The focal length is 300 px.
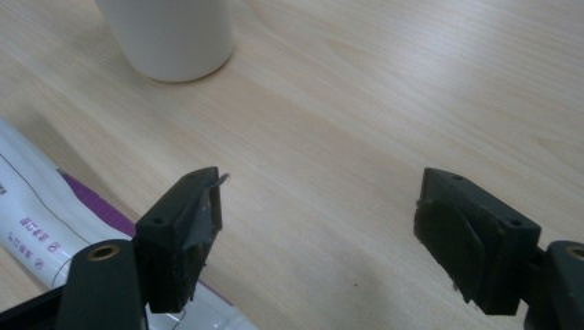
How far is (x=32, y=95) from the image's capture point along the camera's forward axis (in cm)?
18.4

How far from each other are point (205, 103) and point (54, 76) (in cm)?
10.5

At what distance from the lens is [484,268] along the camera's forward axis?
69mm

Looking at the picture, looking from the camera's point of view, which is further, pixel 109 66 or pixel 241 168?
pixel 109 66

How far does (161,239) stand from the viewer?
0.207ft

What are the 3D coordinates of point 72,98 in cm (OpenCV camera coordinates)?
(-13.6, -4.1, 18.4)

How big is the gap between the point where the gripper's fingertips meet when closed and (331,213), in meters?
0.039

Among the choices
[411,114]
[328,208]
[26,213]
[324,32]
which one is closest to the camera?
[26,213]

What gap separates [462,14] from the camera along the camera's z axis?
0.236 metres

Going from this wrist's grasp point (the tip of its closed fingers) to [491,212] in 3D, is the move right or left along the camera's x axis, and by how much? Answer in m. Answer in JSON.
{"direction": "right", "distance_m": 0.037}

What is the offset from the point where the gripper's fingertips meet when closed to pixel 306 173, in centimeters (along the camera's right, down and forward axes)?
(-0.1, -0.2, 4.5)

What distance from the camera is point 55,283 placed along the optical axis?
0.324 feet

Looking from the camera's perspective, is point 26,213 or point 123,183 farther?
point 123,183

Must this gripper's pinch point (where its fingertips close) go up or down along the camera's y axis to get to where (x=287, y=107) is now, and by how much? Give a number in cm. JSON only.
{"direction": "up", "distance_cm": 4.1}

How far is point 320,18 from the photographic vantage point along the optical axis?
0.755ft

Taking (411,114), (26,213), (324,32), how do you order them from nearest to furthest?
(26,213)
(411,114)
(324,32)

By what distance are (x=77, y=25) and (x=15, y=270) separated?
0.182m

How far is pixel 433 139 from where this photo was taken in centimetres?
17.1

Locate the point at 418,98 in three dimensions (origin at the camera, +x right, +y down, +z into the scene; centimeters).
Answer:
(7.9, -4.2, 18.7)

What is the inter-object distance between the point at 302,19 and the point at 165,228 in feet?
0.690

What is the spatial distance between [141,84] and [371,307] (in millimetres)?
183

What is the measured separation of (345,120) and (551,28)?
19.2 centimetres

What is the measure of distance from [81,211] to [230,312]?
0.075 m

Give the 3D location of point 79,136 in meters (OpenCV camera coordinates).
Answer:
(-0.120, -0.016, 0.168)

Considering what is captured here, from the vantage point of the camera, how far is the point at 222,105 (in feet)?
0.596

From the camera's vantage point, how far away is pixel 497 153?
16.6cm
